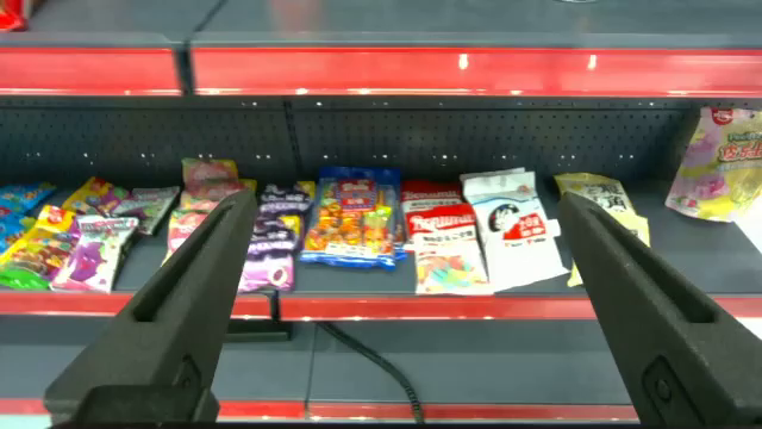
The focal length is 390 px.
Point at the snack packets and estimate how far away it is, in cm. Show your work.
Location: (356, 221)
Endpoints: (312, 215), (400, 219)
Size in pixels = √((400 − 312)² + (219 − 215)²) = 88 px
True size ≈ 16.1 cm
Depth = focal length × true size / size in pixels = 390 × 16.1 / 88 = 71.4 cm
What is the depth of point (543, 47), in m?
0.333
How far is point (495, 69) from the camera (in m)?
0.340
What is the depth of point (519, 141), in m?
0.757
